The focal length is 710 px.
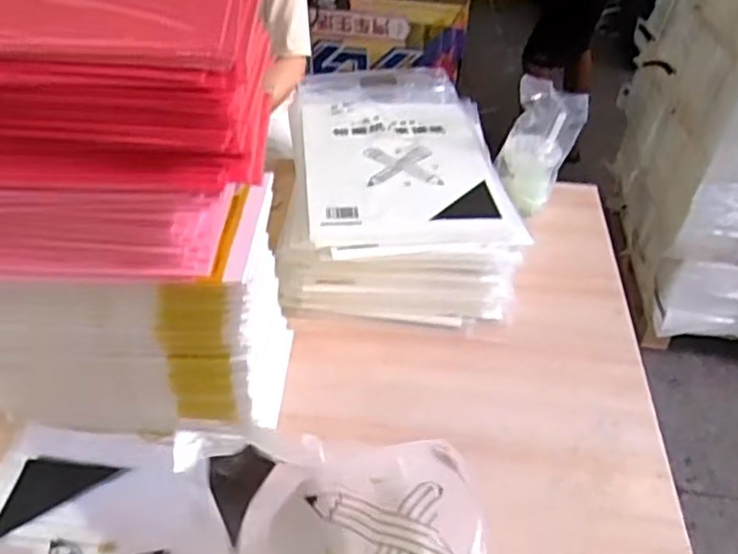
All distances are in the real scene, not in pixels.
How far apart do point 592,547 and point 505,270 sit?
40.4cm

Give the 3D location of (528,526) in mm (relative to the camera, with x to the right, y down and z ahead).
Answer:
(167, 262, 744)

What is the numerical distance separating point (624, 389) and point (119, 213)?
658 millimetres

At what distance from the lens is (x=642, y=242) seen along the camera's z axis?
2.119 m

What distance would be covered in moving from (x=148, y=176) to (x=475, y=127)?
0.768 meters

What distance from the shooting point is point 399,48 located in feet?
8.516

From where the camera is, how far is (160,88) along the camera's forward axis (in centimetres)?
58.2

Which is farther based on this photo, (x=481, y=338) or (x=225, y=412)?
(x=481, y=338)

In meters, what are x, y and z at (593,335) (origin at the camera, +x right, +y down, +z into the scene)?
(0.318, 0.082, 1.003)

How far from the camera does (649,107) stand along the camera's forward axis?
2227 mm

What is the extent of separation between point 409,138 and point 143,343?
630mm

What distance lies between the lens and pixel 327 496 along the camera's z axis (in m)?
0.528

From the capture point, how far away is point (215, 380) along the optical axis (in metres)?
0.778

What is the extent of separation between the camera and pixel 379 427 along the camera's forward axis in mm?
862

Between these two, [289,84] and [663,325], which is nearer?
[289,84]

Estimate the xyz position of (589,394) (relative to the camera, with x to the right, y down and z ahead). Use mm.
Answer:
(289, 154, 927)

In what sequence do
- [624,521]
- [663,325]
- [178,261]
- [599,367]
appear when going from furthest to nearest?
[663,325]
[599,367]
[624,521]
[178,261]

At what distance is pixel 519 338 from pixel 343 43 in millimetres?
1877

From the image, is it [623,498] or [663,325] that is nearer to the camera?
[623,498]

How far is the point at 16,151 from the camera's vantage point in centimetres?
60.6

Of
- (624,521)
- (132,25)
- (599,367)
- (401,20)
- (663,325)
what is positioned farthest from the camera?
(401,20)

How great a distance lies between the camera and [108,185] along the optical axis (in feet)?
2.069

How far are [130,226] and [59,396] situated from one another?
0.246 m
